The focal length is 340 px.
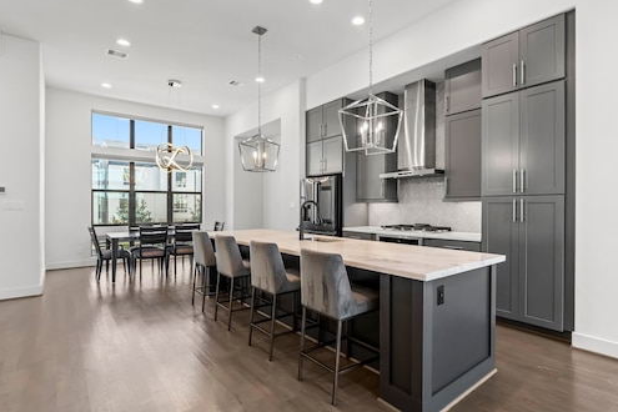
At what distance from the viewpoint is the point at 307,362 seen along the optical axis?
2.67 m

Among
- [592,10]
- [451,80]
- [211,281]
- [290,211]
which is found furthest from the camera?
[290,211]

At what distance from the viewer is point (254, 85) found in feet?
21.4

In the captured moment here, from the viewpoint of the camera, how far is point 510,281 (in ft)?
10.5

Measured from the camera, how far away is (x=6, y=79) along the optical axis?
184 inches

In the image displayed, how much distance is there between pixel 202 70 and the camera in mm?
5846

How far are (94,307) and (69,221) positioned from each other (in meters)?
3.58

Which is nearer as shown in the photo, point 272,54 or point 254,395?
point 254,395

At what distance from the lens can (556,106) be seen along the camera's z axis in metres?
2.90

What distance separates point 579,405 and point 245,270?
9.00 feet

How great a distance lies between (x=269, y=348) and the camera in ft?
9.62

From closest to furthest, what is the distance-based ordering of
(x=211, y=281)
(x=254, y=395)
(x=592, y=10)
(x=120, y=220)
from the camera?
(x=254, y=395)
(x=592, y=10)
(x=211, y=281)
(x=120, y=220)

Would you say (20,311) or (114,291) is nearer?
(20,311)

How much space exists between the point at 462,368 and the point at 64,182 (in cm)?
761

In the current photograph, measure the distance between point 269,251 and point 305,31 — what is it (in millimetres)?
3161

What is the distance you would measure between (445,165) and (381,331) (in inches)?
109

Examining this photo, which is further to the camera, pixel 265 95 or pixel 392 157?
pixel 265 95

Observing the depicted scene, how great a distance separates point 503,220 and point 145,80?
6.17m

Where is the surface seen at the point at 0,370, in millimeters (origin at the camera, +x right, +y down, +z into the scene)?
(-2235, 1198, 2631)

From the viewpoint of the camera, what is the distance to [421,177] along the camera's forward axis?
480 cm

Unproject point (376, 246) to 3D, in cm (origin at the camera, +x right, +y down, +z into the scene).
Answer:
(60, 36, 298)

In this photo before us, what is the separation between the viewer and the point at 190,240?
641 cm

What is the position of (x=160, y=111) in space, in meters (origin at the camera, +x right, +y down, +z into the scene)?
(-3.33, -2.12, 8.00)
